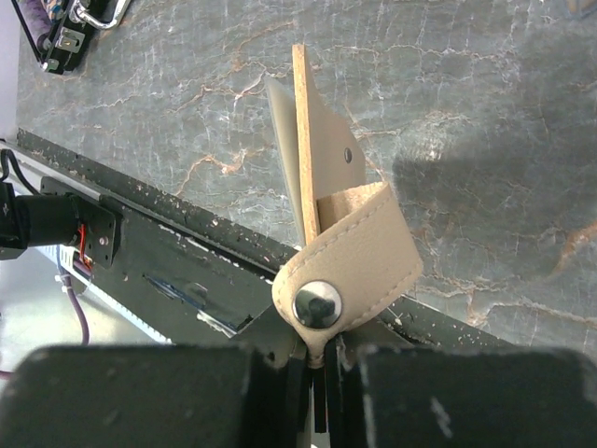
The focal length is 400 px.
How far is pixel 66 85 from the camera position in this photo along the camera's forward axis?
1.795 ft

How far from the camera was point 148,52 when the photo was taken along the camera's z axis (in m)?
0.435

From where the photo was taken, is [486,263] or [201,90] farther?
[201,90]

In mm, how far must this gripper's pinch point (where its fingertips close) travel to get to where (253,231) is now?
214

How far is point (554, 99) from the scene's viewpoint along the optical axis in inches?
8.36

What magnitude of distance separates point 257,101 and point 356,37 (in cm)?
10.1

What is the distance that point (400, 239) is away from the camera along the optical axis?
0.310 feet

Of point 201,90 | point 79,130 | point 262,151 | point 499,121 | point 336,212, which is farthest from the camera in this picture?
point 79,130

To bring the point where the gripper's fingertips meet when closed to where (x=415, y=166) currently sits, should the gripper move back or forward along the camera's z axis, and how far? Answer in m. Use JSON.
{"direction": "forward", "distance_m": 0.114}

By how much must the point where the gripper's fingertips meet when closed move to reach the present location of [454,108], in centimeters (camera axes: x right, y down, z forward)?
(9.0, -9.0, 9.7)

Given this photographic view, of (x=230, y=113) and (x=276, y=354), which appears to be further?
(x=230, y=113)

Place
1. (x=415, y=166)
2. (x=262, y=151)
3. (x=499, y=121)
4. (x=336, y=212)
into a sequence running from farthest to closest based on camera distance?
(x=262, y=151), (x=415, y=166), (x=499, y=121), (x=336, y=212)

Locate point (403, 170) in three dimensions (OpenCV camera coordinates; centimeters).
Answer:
(7.1, -3.6, 26.9)

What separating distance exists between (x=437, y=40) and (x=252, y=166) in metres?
0.177

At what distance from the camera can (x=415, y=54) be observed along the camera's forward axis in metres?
0.259

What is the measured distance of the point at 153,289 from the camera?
0.446 meters

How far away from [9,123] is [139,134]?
404 millimetres

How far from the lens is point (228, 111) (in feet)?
1.206

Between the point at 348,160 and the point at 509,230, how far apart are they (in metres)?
0.138

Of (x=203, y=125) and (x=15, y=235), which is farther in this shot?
(x=15, y=235)

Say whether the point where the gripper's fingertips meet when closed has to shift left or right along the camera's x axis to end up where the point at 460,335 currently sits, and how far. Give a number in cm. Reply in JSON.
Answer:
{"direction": "right", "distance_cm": 9.7}

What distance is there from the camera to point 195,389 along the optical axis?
0.104 ft

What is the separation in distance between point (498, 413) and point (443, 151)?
0.798ft

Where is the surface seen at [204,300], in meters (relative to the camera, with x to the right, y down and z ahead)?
(-0.091, 0.074, 0.399)

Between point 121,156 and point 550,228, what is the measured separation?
44.1cm

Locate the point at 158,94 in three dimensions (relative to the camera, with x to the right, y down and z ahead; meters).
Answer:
(-0.145, -0.135, 0.429)

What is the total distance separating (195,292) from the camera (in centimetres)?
40.7
